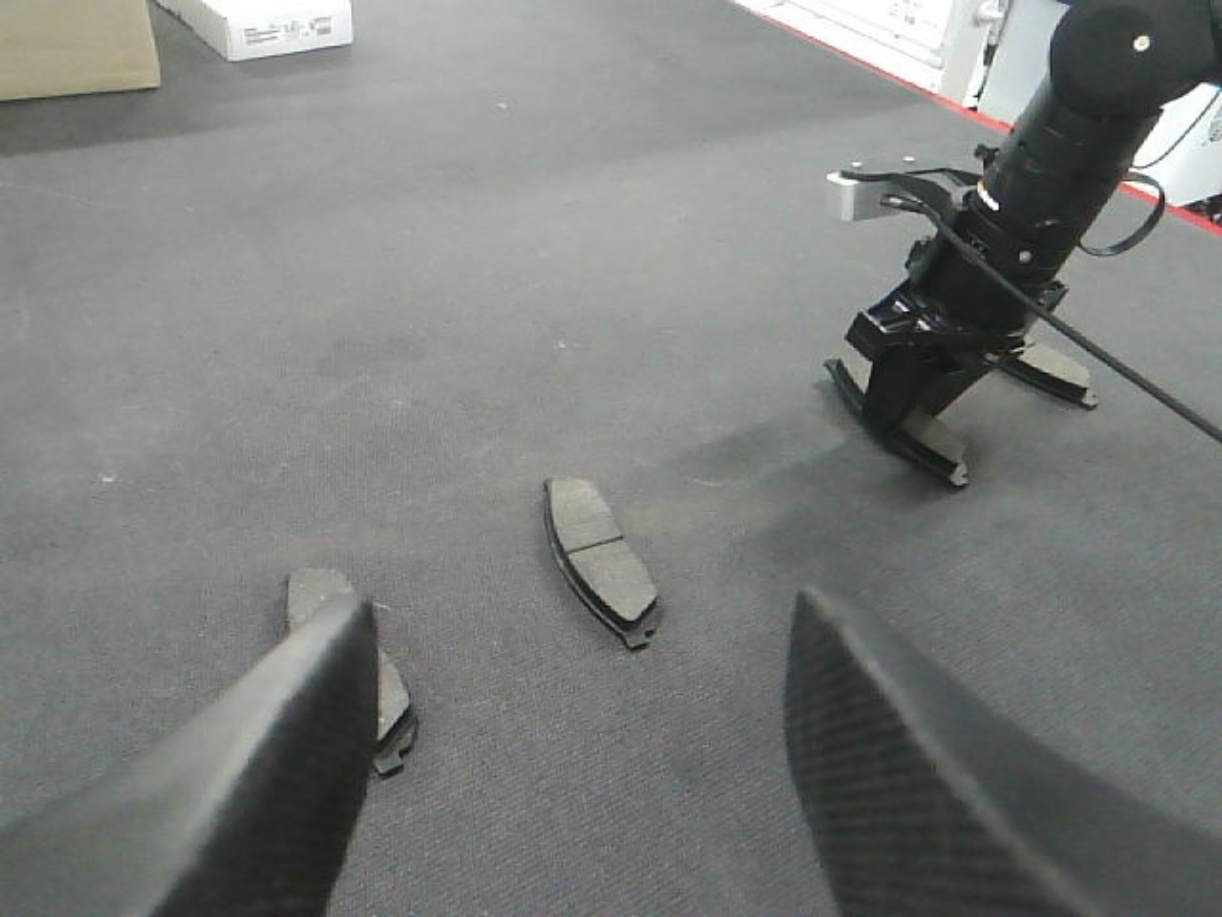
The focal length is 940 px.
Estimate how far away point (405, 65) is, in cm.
99.8
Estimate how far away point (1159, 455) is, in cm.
57.7
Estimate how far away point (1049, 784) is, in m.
0.079
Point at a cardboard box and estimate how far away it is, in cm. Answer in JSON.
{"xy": [62, 46], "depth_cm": 84.2}
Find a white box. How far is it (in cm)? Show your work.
Position in the image: (243, 29)
Edges: (195, 30), (352, 30)
Apparent size = 352 − 195 = 157 px
Physical size ≈ 15.9 cm
Distance = focal length × physical size / apparent size = 940 × 15.9 / 157 = 95.2 cm
